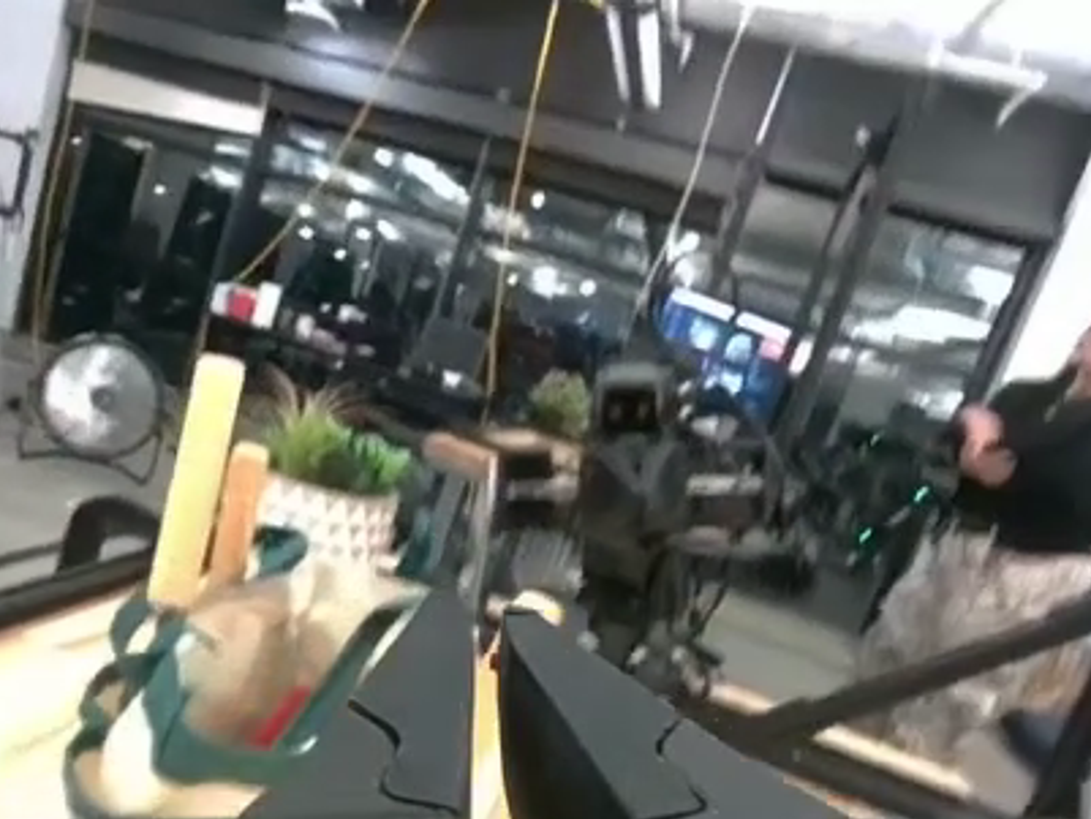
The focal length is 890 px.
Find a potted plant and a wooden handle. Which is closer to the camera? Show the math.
Potted plant: at (338, 466), depth ≈ 67.6 cm
Wooden handle: at (216, 390), depth ≈ 31.5 cm
Depths: 31.5 < 67.6
Closer: wooden handle
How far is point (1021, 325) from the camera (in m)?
4.76
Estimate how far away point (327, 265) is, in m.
5.26
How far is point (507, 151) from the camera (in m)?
5.12
